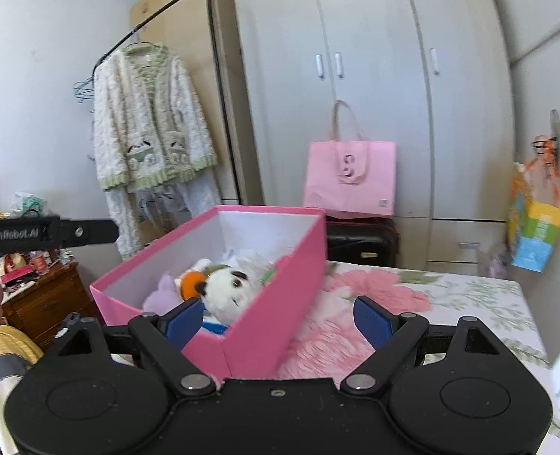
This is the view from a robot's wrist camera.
Check the photo: how much farther is point (217,198) than point (460,284)?
A. 1053 mm
B. 678 mm
Answer:
A.
Check the photo: how much farther is point (416,111) than point (206,356)?
A. 1130 mm
B. 651 mm
Answer:
B.
Check the photo: how much farther is point (206,66) than point (483,220)?
A. 157 mm
B. 299 mm
Answer:
B.
Estimate, in the real 3D scene, the distance from point (217,198) to point (460,284).
A. 2250 mm
B. 1240 mm
Answer:
B.
